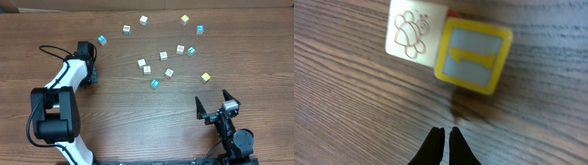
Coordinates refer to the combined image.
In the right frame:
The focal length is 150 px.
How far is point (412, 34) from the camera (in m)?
0.074
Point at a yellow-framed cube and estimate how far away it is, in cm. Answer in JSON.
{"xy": [472, 56], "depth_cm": 6.7}
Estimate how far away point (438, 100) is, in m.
0.112
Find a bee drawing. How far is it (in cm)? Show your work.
Pixel: (410, 34)
Endpoints: (411, 12), (411, 58)
Size in the image = 58 − 12 = 46 px
Physical size ≈ 2.2 cm
Depth = focal length × physical size / size in the image = 150 × 2.2 / 46 = 7.2 cm
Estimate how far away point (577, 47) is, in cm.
7.8
